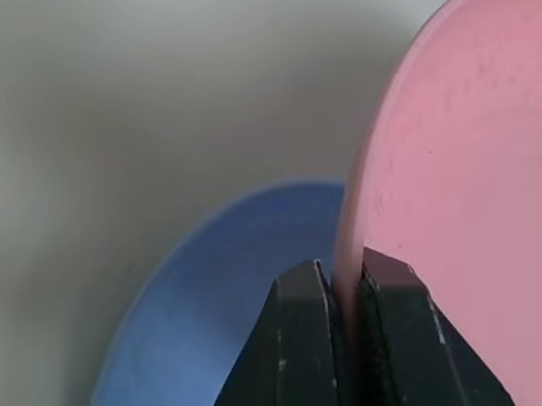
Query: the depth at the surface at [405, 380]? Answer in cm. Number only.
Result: 6.4
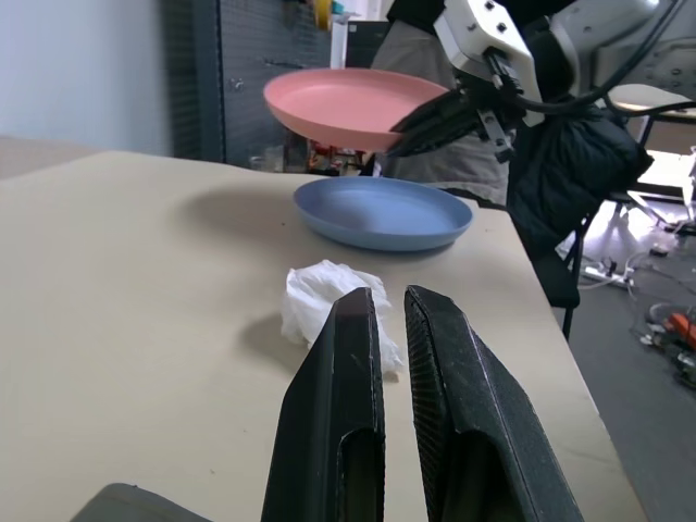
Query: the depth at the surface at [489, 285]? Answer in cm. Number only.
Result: 35.5
